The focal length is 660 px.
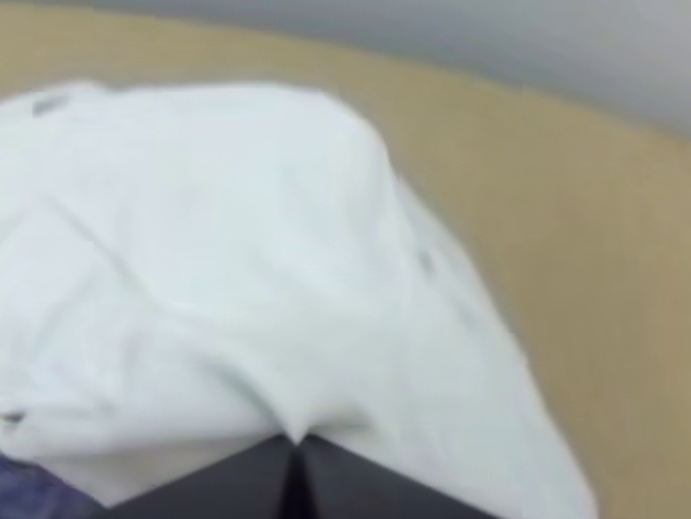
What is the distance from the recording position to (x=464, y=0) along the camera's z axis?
0.418 meters

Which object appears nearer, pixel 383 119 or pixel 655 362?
pixel 655 362

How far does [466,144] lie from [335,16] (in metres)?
0.126

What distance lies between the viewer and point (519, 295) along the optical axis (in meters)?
0.342

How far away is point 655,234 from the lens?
39.7cm

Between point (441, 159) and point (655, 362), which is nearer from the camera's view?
point (655, 362)

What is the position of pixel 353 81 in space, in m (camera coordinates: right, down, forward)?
(0.006, -0.110, 0.399)

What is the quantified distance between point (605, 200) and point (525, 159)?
0.060 m

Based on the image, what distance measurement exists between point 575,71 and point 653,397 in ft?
0.836

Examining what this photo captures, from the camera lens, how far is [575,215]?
0.385 metres

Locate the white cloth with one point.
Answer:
(184, 270)

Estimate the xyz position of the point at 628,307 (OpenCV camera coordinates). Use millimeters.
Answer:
(165, 27, 358)

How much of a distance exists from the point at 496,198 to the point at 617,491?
0.176 meters

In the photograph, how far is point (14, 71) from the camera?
34.2cm

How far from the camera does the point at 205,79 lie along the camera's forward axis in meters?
0.370

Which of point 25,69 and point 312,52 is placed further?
point 312,52

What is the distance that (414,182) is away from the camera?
365mm

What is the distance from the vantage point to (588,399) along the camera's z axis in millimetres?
318
